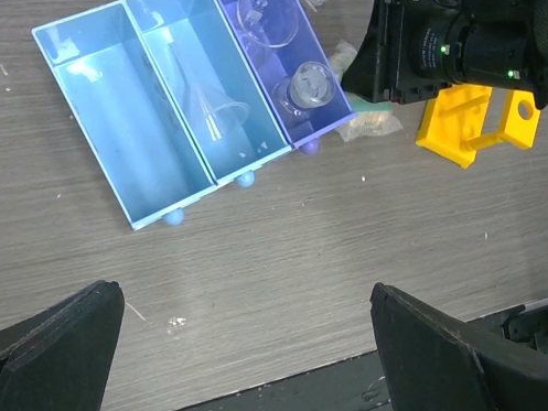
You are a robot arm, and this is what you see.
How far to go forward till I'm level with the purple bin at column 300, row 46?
0.322 metres
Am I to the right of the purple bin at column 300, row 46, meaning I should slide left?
no
